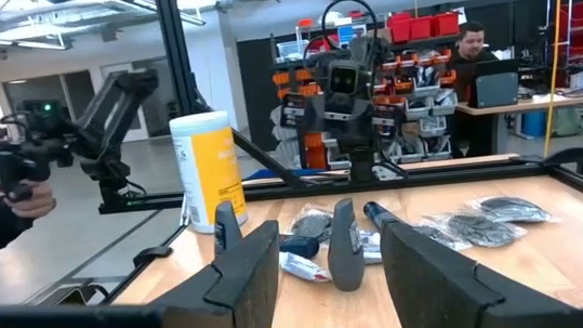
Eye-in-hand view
Question: For this photo, is point (361, 25) or point (369, 293) closer to the camera? Reply in plain English.
Answer: Point (369, 293) is closer to the camera.

Question: So how far away from us is point (381, 0) in this picture? Measure in m. Reply in plain English.
Answer: Looks like 4.55 meters.

Question: Who's farther from the camera here, point (486, 138) or point (276, 326)? Reply in plain English.
Answer: Point (486, 138) is further away.

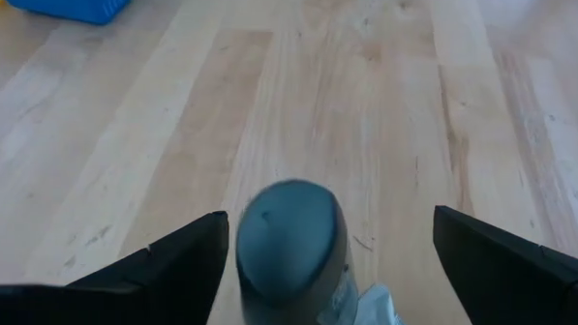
Question: For this photo, is point (300, 136) or point (26, 73) closer to the camera? Reply in plain English.
Answer: Point (300, 136) is closer to the camera.

Question: So how far away from us is point (346, 187) in this picture? Measure in m. Reply in plain English.
Answer: Looks like 0.19 meters.

Question: Who's farther from the camera here, point (534, 317) or point (531, 195)? Reply in plain English.
Answer: Point (531, 195) is further away.

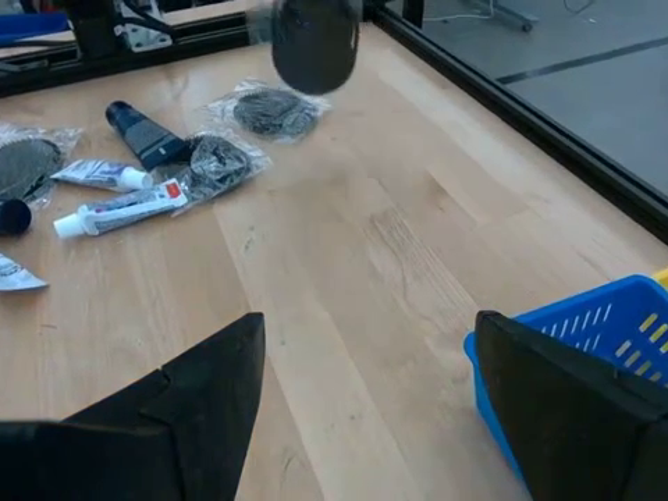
Question: For this photo, is point (91, 263) or point (281, 476) closer to the camera? Reply in plain English.
Answer: Point (281, 476) is closer to the camera.

Question: So how far away from us is point (59, 205) in this picture? Measure in m. Reply in plain English.
Answer: Looks like 0.39 meters.

Question: Who's farther from the camera here, point (11, 244) or point (544, 61)? Reply in plain English.
Answer: Point (544, 61) is further away.

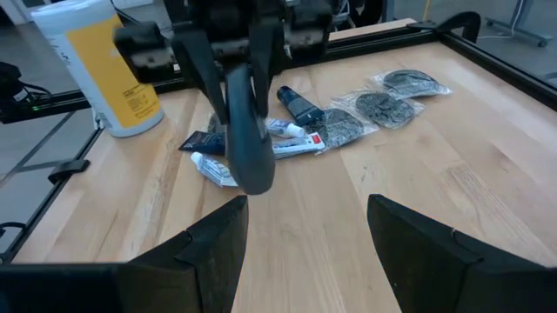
Question: For this photo, is point (437, 31) or point (416, 167) closer to the camera? Reply in plain English.
Answer: Point (416, 167) is closer to the camera.

Question: So how far away from us is point (390, 202) in this picture? Measure in m. Reply in plain English.
Answer: Looks like 0.10 meters.

Question: Who's farther from the camera here, point (194, 28) or point (502, 108)? Reply in plain English.
Answer: Point (502, 108) is further away.

